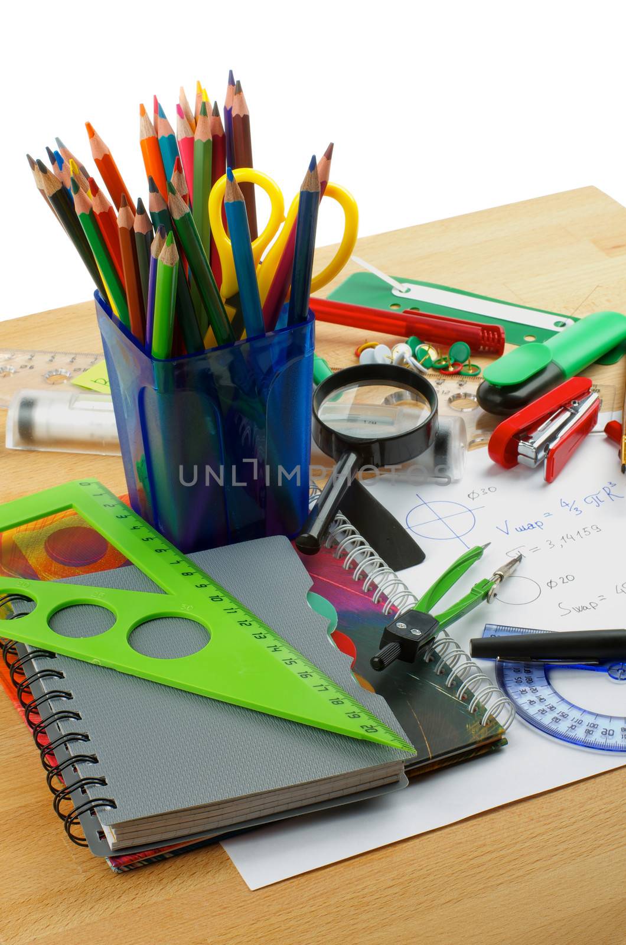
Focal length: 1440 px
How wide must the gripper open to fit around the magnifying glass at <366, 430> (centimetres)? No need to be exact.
6 cm wide.
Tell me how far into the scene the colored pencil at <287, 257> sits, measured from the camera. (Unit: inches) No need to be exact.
It's 24 in away.
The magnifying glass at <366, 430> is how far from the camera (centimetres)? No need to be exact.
Maybe 72 cm.
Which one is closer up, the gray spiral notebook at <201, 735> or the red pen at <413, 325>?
It looks like the gray spiral notebook is nearer.
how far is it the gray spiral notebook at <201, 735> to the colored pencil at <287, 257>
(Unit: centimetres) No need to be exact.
Close to 21 cm.
